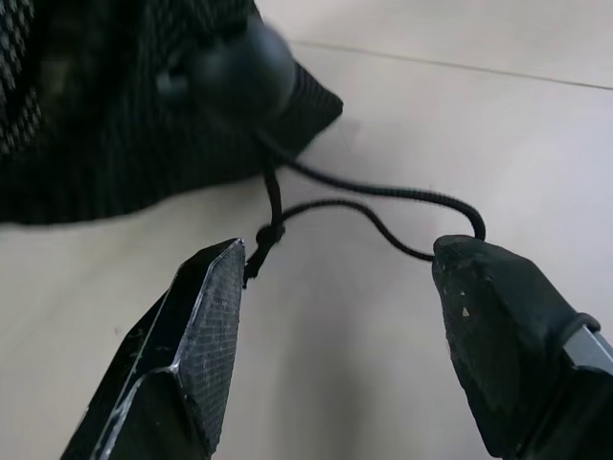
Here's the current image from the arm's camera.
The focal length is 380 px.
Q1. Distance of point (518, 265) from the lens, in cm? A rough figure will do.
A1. About 7 centimeters from the camera.

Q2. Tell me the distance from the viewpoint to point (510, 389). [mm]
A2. That's 65 millimeters.

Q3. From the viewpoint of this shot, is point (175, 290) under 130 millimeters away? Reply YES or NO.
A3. YES

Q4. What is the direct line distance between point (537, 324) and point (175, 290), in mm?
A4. About 62 millimeters apart.

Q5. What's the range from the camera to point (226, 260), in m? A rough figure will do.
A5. I'd estimate 0.08 meters.

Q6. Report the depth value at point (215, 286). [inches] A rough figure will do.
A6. Looks like 3 inches.

